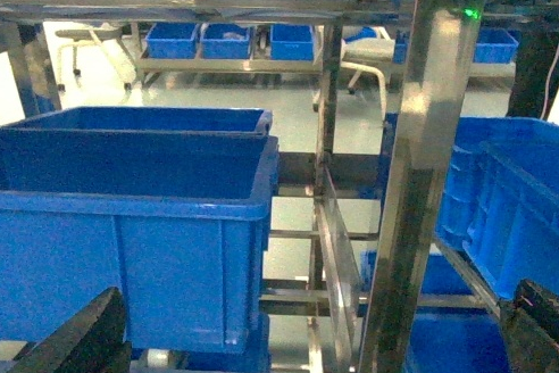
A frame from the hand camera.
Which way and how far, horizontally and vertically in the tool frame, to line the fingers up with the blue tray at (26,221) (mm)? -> Move the gripper 247 mm to the left and 172 mm down.
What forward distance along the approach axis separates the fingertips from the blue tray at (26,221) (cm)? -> Something like 29.4 cm.
